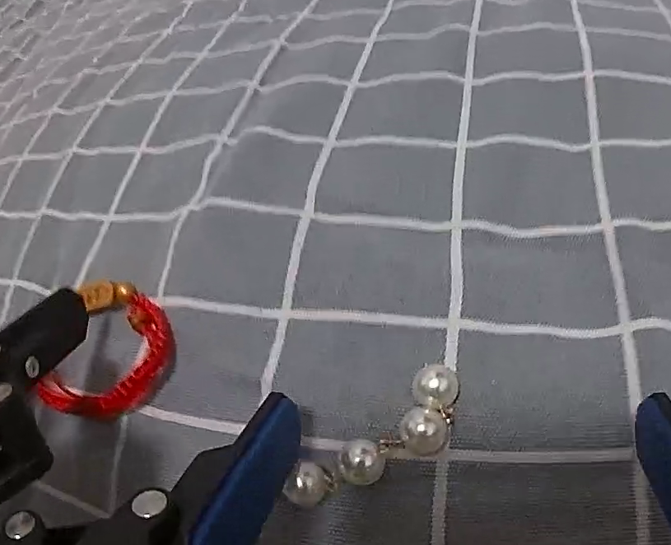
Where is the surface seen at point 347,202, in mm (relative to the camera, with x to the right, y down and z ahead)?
(4, -23, 168)

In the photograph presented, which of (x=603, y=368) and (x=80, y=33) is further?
(x=80, y=33)

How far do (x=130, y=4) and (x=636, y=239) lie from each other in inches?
16.11

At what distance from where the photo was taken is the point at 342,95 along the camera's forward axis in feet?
0.661

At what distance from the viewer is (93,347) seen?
0.166 meters

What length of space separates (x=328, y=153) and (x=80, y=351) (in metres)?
0.117

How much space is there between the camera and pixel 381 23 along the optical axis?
232 millimetres

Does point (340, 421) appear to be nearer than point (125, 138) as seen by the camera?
Yes

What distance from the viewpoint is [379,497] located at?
11.7 cm

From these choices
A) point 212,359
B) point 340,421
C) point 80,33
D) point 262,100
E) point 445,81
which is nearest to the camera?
point 340,421

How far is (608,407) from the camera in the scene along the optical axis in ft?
0.365

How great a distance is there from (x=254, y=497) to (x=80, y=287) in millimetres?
123

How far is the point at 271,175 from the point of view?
0.599ft

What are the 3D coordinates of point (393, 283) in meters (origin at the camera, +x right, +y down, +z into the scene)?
(0.017, 0.003, 0.147)

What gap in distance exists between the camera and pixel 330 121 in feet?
0.635

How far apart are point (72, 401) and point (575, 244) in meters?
0.170

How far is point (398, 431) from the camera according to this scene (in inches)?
4.85
